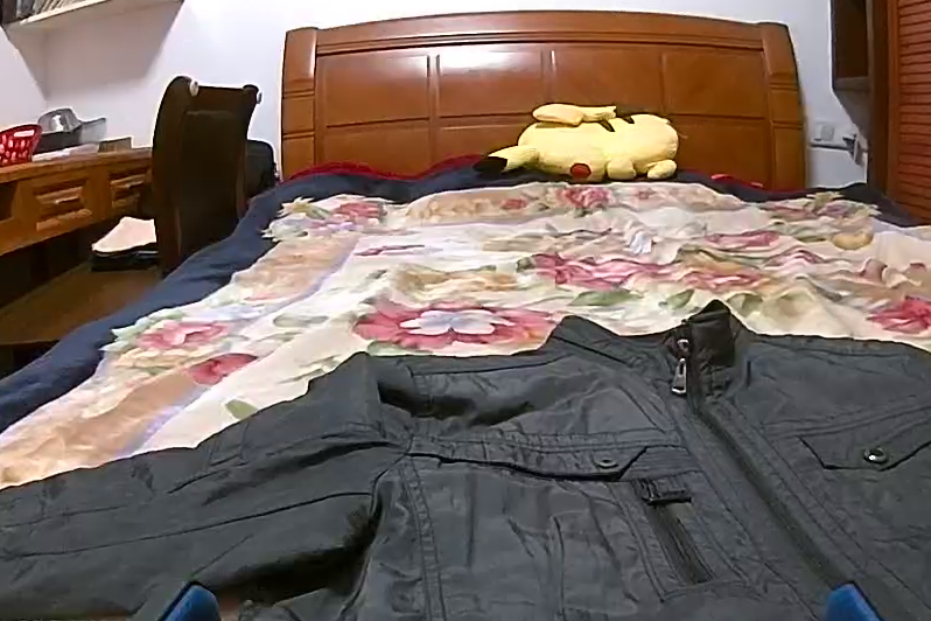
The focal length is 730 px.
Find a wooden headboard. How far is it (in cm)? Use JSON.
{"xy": [410, 93], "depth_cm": 176.4}
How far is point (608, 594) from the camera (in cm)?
28.8
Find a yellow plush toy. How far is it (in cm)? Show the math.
Position in the image: (572, 140)
Edges: (519, 140), (677, 147)
Apparent span = √((677 - 519)² + (147 - 140)²) = 158 px
True span ≈ 37.5 cm
Depth = focal length × true span / apparent span = 730 × 37.5 / 158 = 173.3 cm
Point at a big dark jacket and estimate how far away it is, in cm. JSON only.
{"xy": [533, 588], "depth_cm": 28.9}
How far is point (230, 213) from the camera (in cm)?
144.2
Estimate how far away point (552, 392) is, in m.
0.503
